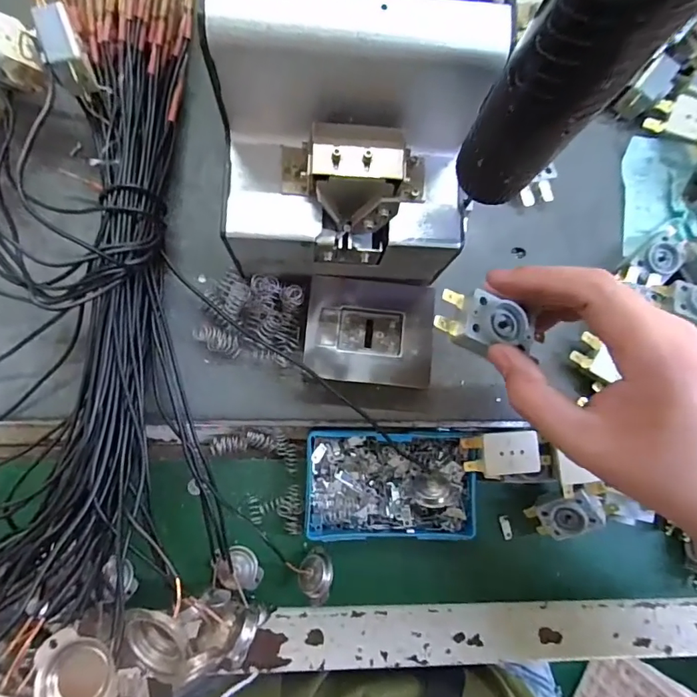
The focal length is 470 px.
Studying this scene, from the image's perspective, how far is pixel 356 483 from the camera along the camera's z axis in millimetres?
326

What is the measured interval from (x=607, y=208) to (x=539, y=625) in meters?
0.305

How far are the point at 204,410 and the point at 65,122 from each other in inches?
8.82

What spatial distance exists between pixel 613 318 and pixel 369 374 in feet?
0.475

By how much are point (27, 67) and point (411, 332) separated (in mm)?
277

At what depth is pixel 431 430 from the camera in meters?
0.324

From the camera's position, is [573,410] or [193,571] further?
[193,571]

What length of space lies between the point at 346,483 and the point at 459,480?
7.9 centimetres

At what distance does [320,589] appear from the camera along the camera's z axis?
0.997 feet

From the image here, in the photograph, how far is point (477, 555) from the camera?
346 mm

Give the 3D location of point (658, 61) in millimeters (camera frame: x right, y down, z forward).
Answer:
(222, -206, 334)

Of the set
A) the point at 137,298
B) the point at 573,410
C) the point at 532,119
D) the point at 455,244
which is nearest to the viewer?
the point at 532,119

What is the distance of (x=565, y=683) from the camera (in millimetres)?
1042

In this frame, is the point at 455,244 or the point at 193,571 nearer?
the point at 455,244

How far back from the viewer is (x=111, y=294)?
0.273 m

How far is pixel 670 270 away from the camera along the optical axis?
31.8 cm

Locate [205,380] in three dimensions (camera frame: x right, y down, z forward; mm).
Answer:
(-92, 21, 302)

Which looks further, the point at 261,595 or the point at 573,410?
the point at 261,595

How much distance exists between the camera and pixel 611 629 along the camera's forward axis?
13.19 inches

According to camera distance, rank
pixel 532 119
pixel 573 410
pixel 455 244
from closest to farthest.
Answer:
1. pixel 532 119
2. pixel 573 410
3. pixel 455 244

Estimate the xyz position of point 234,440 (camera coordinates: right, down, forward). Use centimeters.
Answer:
(-7.9, 6.3, 32.2)

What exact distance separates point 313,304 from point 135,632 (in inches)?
7.44

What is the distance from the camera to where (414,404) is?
0.316m
